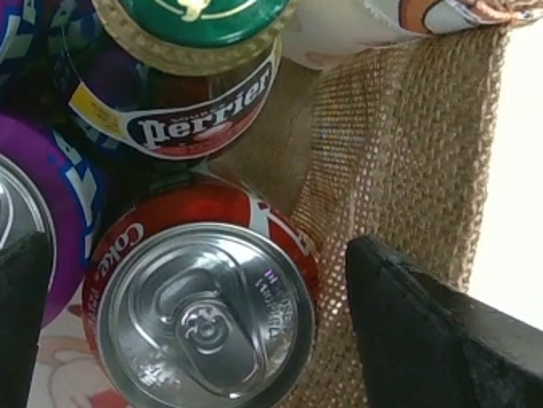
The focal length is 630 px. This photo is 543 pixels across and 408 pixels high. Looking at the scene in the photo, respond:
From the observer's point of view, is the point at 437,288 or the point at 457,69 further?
the point at 457,69

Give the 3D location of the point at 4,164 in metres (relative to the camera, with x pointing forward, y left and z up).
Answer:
(0.135, 0.060, 0.009)

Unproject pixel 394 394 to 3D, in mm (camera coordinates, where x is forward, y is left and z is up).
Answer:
(120, -22, -35)

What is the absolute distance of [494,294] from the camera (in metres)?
0.29

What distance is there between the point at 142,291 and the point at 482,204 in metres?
0.08

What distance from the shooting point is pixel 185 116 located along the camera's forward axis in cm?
13.3

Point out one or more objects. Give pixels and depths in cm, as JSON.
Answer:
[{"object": "red Coca-Cola can", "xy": [196, 325], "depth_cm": 15.0}]

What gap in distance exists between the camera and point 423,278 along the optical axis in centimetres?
11.9

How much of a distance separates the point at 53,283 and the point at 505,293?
21.0 centimetres

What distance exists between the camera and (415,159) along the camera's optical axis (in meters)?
0.14

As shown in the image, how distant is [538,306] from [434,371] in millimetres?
215

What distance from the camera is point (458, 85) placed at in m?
0.14

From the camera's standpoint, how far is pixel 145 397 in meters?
0.15

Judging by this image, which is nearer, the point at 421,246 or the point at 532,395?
the point at 532,395

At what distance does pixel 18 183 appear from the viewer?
135 millimetres

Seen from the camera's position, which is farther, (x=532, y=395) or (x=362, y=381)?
(x=362, y=381)

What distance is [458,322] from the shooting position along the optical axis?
9.8cm

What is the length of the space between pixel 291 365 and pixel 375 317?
0.03m
